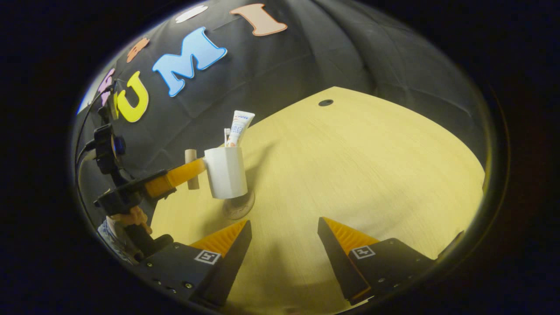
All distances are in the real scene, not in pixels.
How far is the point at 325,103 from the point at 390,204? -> Around 17.9 inches, point to point.
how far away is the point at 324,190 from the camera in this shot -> Somewhere near 9.2 inches.
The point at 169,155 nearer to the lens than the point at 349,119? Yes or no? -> No
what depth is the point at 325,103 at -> The depth is 18.7 inches.
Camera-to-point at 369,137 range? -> Estimated at 10.5 inches.
